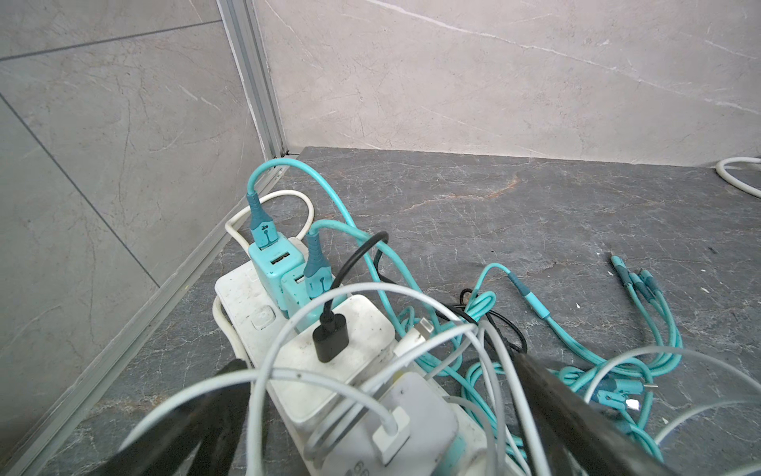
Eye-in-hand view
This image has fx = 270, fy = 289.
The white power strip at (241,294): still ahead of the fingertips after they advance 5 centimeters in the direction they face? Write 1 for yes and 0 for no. 1
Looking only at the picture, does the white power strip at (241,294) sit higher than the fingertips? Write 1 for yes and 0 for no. 1
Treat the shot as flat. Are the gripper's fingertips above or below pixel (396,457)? Above
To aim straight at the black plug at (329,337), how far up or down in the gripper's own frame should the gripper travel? Up by 0.3 centimeters
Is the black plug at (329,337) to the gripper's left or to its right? Left
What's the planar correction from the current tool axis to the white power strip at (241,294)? Left by 10.9 centimeters, then down by 5.3 centimeters
